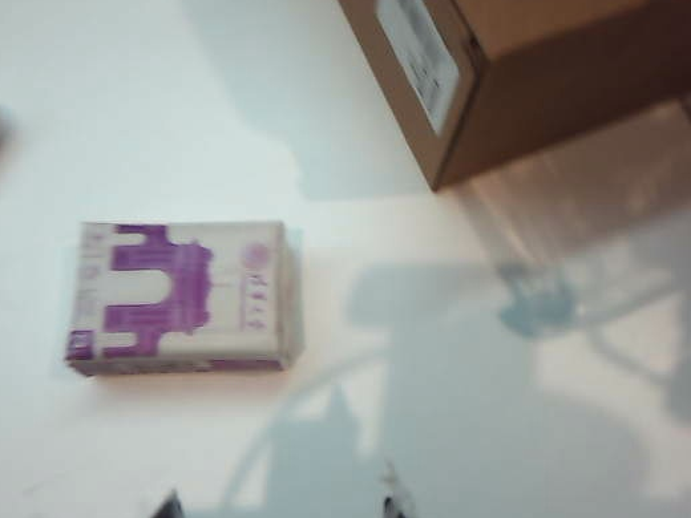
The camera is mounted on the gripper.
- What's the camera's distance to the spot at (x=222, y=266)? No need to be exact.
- 21 cm.
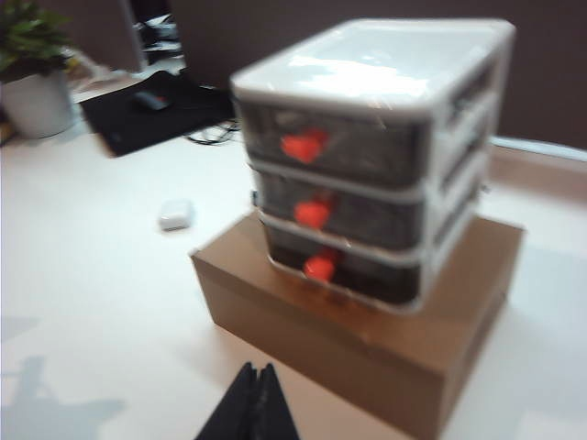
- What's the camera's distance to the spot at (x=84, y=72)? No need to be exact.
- 120 cm.
